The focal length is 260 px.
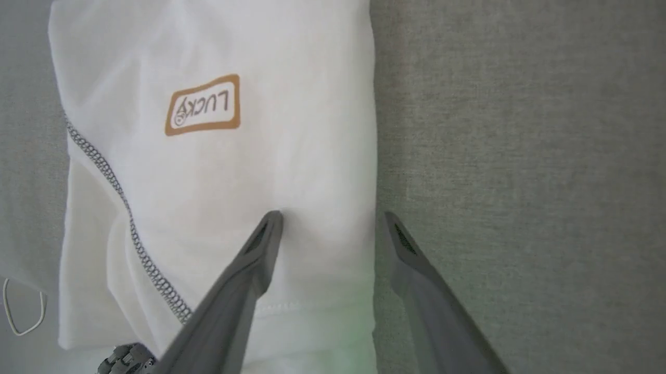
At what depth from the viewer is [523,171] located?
0.328 feet

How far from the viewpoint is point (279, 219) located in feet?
0.338

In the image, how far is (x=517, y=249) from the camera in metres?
0.100

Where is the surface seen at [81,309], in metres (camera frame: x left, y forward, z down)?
(0.133, 0.130, 0.066)

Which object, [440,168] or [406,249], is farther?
[440,168]

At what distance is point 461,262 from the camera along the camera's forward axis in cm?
10.5

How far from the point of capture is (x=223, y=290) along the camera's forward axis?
0.224 feet

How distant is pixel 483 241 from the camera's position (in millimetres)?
103

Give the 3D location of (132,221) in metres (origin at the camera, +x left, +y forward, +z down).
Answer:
(0.099, 0.126, 0.018)

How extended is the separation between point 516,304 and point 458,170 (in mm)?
58

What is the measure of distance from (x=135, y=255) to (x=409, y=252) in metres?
0.129

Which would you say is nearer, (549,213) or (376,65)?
(549,213)

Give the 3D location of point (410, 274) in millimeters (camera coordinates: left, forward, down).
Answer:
(-24, 77, 27)

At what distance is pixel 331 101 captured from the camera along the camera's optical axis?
103 mm

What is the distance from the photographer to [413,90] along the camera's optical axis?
0.367ft

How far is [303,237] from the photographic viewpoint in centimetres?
10.6

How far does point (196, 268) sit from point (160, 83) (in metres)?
0.096

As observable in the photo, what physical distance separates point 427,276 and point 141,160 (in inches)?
5.49

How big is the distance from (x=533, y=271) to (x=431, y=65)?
0.094 meters

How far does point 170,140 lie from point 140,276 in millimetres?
67

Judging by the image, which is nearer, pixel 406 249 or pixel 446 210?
pixel 406 249
